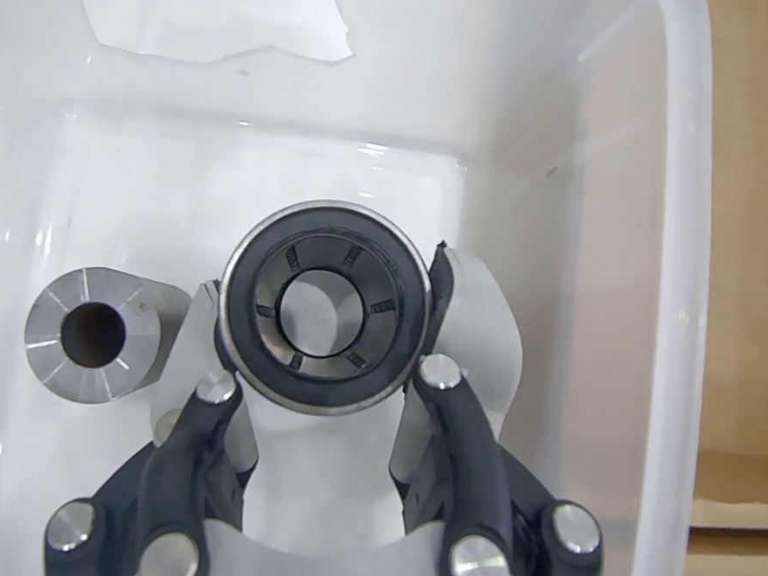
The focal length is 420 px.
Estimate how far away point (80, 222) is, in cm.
16.4
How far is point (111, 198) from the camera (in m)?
0.166
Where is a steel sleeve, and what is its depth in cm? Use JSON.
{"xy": [92, 347], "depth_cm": 11.9}
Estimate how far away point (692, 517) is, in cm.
10.6
